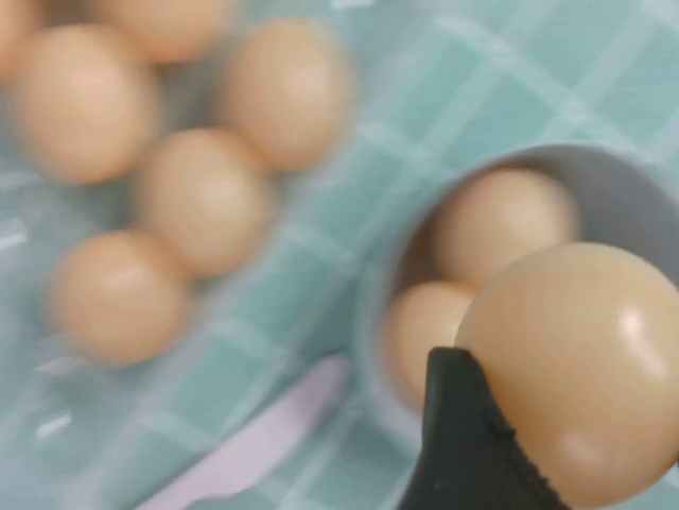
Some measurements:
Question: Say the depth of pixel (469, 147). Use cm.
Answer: 29 cm

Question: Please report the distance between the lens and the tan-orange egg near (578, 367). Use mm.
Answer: 107 mm

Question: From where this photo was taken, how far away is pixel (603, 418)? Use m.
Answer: 0.11 m

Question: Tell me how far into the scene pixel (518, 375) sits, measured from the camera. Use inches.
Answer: 4 in

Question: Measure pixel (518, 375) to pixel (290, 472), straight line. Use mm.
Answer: 234 mm

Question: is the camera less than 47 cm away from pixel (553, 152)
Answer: yes

